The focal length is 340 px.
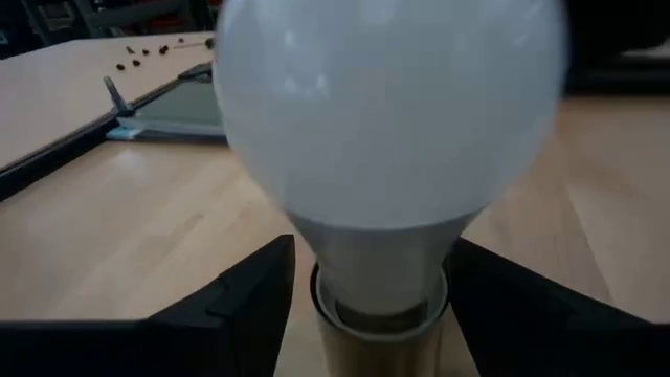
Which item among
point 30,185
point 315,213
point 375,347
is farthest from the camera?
point 30,185

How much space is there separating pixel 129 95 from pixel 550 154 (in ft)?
1.908

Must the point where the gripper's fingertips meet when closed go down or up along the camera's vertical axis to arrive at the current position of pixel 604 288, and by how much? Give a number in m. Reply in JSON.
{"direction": "down", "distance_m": 0.032}

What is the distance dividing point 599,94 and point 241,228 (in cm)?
40.0

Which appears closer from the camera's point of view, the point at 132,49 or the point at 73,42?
the point at 132,49

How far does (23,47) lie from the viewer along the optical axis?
286.5cm

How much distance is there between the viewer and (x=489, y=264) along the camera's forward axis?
0.082 m

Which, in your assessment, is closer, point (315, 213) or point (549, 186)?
point (315, 213)

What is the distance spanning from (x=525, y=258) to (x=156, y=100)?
468 millimetres

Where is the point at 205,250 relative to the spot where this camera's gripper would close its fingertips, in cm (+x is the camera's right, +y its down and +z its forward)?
(-10.0, 2.2, 12.1)

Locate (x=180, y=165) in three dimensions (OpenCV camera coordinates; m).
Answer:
(-0.155, -0.025, 0.334)

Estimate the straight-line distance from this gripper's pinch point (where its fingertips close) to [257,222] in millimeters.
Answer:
157

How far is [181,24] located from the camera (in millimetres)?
3272

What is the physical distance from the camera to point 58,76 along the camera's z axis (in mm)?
687

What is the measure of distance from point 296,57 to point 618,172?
0.295m

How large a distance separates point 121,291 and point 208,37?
2.785ft

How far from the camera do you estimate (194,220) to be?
0.260 m

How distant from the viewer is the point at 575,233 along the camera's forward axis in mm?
208

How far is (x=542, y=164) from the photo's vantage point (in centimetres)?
27.1

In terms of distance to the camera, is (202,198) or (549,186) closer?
(549,186)

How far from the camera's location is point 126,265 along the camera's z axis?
227 millimetres

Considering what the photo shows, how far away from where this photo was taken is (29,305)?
20.6cm

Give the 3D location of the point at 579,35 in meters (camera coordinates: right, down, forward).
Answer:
(0.076, -0.049, 0.105)

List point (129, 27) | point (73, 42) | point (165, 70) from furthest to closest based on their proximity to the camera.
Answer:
1. point (129, 27)
2. point (73, 42)
3. point (165, 70)

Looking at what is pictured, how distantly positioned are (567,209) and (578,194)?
0.022 meters

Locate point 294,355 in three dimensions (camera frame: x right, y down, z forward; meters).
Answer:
(-0.021, 0.080, 0.164)

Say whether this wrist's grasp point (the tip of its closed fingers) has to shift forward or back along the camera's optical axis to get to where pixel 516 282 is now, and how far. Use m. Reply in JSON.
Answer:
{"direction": "back", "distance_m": 0.038}
